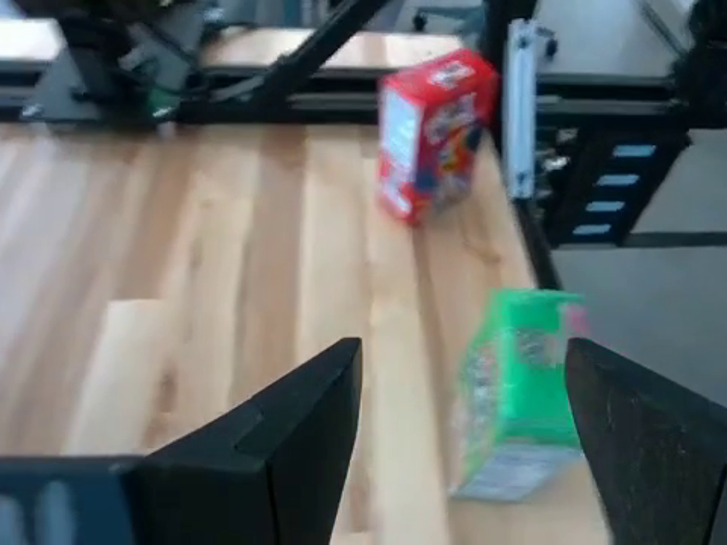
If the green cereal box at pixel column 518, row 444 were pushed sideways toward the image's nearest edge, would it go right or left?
right
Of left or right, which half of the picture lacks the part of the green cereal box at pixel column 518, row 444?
left
